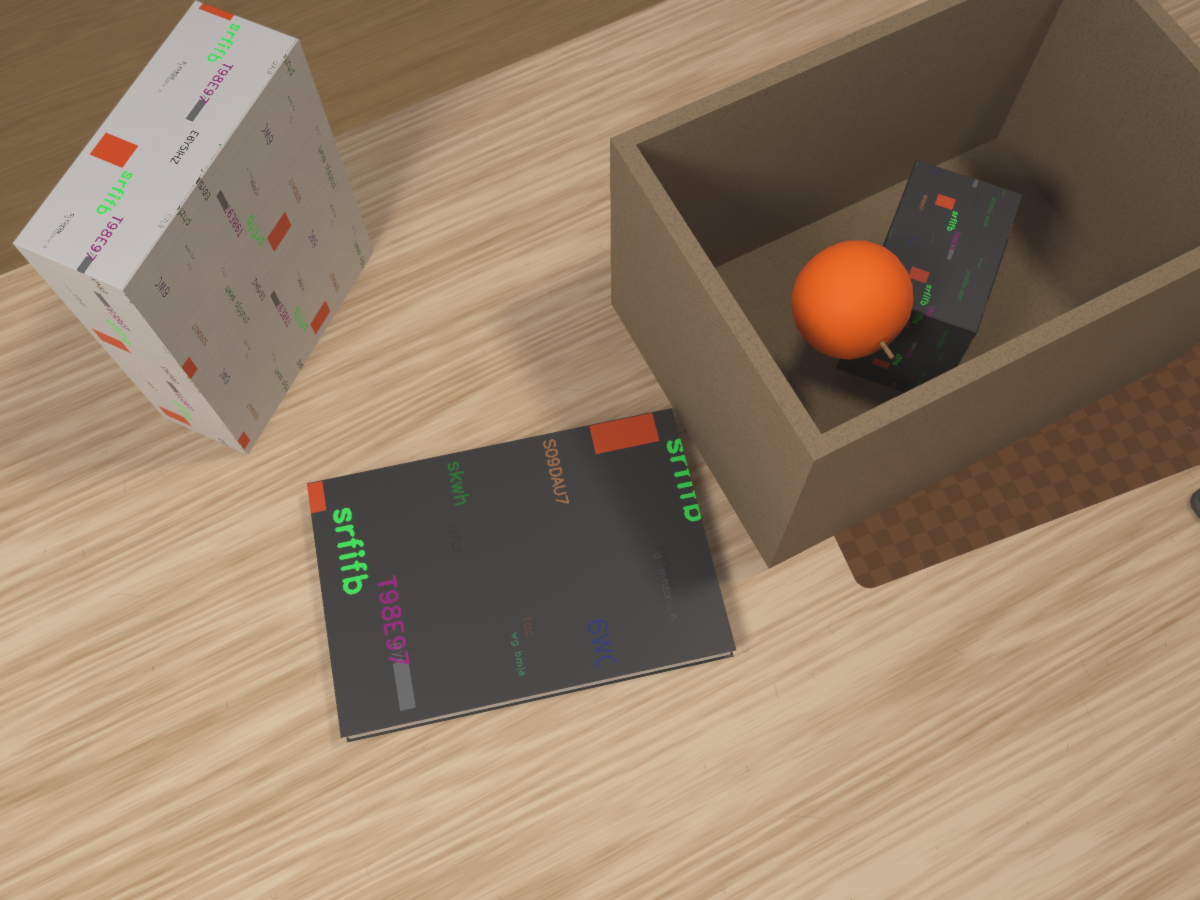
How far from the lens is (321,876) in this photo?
2.069 feet

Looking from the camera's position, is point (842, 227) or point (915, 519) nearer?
point (915, 519)

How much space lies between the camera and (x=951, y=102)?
0.726 metres

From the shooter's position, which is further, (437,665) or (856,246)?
(437,665)

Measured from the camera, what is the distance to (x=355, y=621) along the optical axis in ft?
2.184

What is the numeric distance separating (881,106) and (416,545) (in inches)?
14.62

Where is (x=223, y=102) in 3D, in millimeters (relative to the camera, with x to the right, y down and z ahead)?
(-184, -170, 577)

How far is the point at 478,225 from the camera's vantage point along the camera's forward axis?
2.573ft

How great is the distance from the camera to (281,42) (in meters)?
0.591

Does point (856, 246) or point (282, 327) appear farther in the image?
point (282, 327)

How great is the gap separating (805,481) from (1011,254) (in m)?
0.304

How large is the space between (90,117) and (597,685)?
5.562 feet

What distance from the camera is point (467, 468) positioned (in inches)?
27.56

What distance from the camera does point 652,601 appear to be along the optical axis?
66.8 centimetres

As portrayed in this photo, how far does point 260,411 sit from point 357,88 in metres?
1.409

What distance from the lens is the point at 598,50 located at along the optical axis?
0.839m

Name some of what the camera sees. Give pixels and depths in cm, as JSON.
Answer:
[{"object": "box", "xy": [207, 226], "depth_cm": 58.2}]

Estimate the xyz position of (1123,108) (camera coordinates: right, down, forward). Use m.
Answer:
(0.300, -0.196, 0.678)
